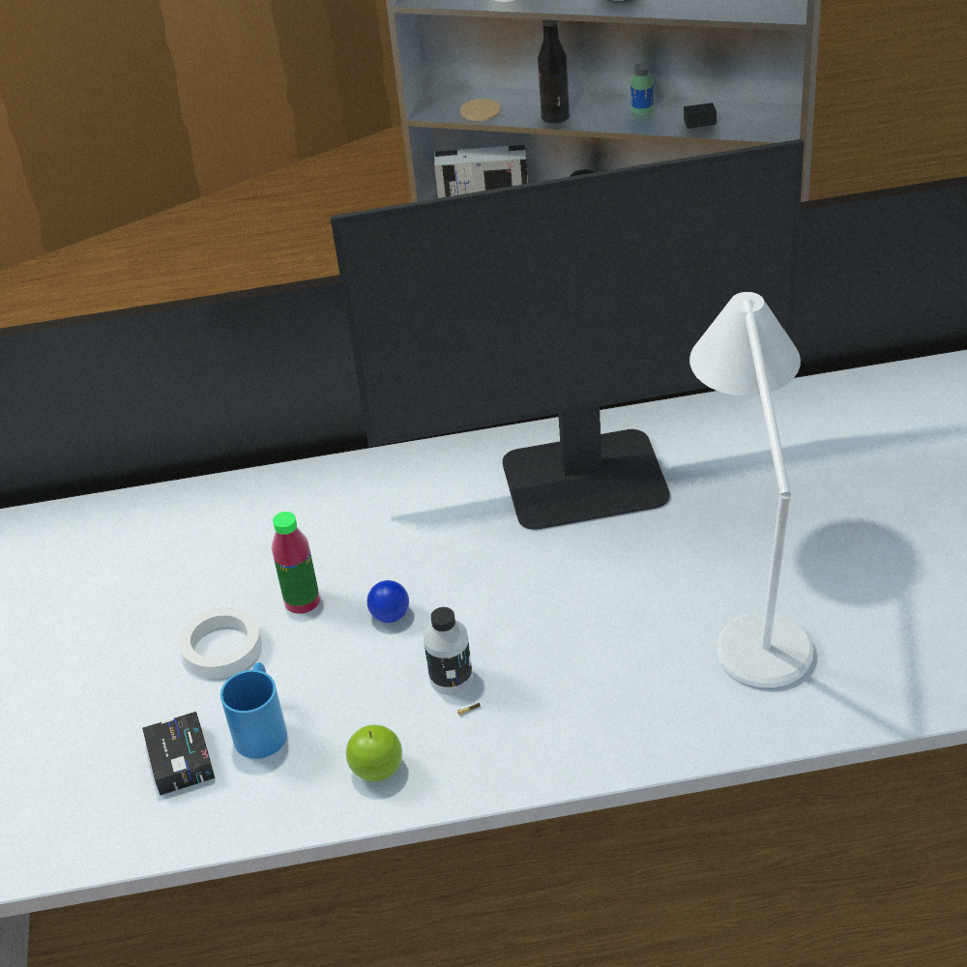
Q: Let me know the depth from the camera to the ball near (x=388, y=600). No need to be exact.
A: about 2.2m
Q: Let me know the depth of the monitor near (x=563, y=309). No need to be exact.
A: about 2.2m
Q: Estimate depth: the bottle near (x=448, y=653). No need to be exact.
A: about 2.0m
